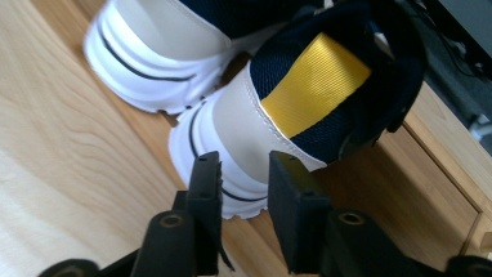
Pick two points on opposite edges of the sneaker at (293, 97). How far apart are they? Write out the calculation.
Real size ≈ 6.3 cm
Endpoints: (262, 45), (332, 161)
Apparent size = √((332 − 262)² + (161 − 45)²) = 135 px
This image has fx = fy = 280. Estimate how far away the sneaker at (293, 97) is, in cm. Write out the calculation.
Depth = focal length × real size / apparent size = 280 × 6.3 / 135 = 13.1 cm
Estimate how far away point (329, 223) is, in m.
0.068
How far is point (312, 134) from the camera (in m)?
0.126
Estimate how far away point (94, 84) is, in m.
0.184
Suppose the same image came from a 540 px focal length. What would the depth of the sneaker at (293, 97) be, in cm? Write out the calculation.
Depth = focal length × real size / apparent size = 540 × 6.3 / 135 = 25.2 cm
